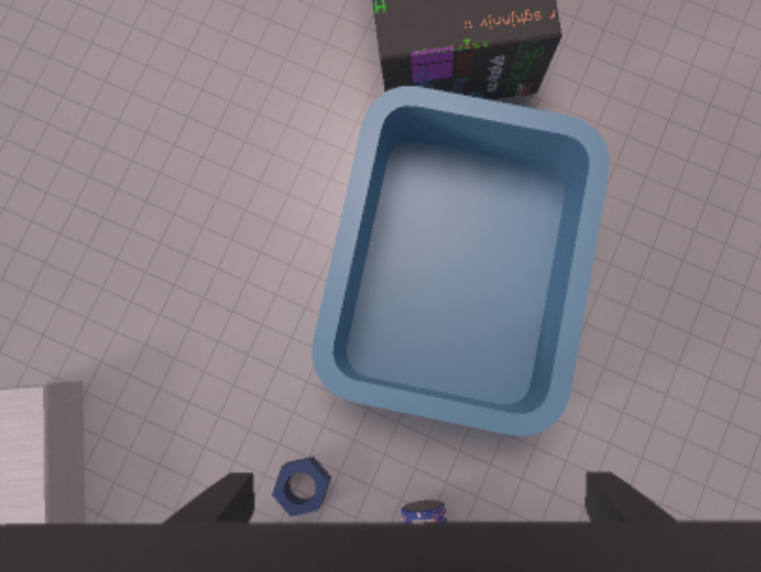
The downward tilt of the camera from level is 82°.
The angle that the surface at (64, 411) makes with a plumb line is 0°.
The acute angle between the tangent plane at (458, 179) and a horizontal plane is 0°.
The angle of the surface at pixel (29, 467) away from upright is 90°.
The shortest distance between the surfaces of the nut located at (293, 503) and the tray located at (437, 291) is 1 in.
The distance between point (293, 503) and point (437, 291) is 3 in.
